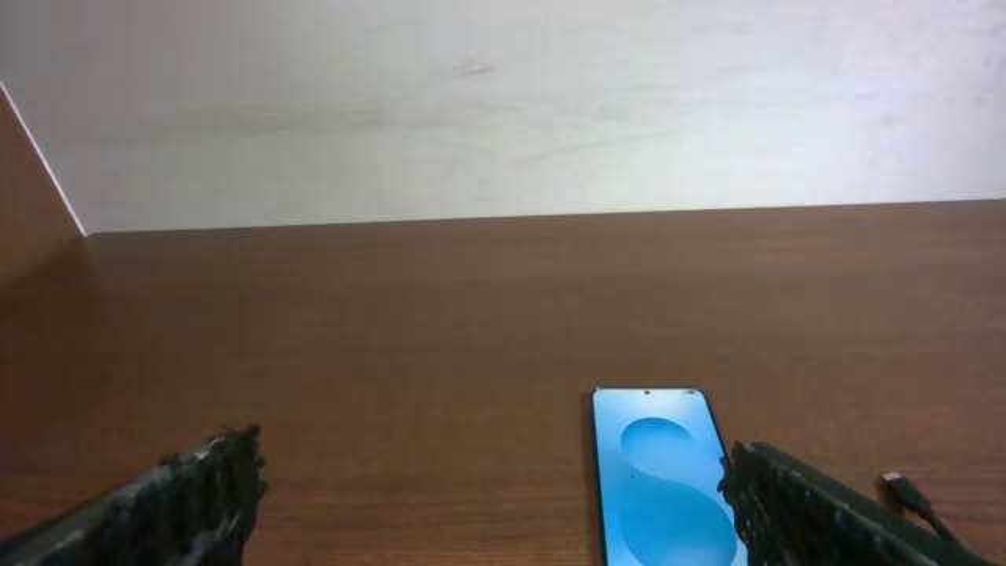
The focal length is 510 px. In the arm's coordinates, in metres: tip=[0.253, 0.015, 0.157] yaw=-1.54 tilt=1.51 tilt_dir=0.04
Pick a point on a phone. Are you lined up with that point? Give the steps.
Phone: pixel (665, 510)
Spot straight below the gripper: below the picture
Gap right in the picture ≈ 0.074 m
Gap up in the picture ≈ 0.107 m
Picture right, in the arm's axes = (cos(yaw), sin(yaw)) = (cos(-1.54), sin(-1.54)) = (0.031, -1.000)
Picture up, in the arm's axes = (-sin(yaw), cos(yaw)) = (1.000, 0.031)
Move = gap right * picture right + gap up * picture up = 0.074 * (0.031, -1.000) + 0.107 * (1.000, 0.031) = (0.109, -0.071) m
Goal = tip + move = (0.253, 0.015) + (0.109, -0.071) = (0.362, -0.056) m
Length of the move = sqrt(0.109^2 + (-0.071)^2) = 0.130 m
Lined up (within 0.02 m)? 0.130 >= 0.02, so no
